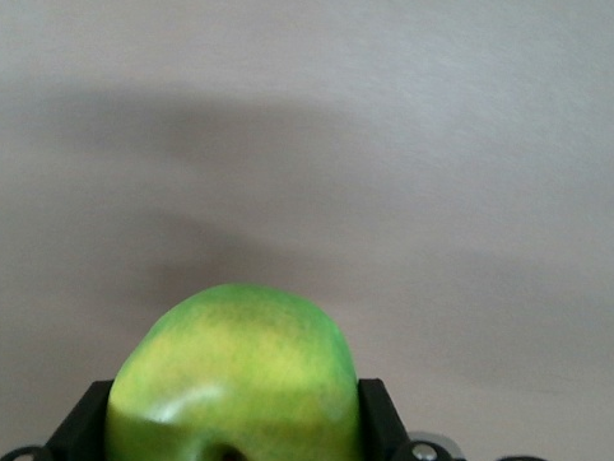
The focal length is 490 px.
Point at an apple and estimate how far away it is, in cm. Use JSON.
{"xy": [232, 411], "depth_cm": 12.4}
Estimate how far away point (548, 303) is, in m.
0.286
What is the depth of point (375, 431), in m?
0.123
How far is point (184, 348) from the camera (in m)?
0.131
